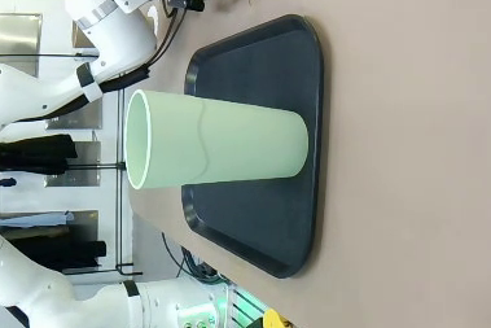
Measure the width of the mint cup located at (x=184, y=140) from the image. (in centimeters) Answer in JSON.

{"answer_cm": 7.2}

Which is at less depth: the black tray or the mint cup located at (x=184, y=140)? Answer in JSON.

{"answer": "mint cup"}

From end to end, how long is the mint cup located at (x=184, y=140) (centimeters)? Answer in JSON.

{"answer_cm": 17.3}

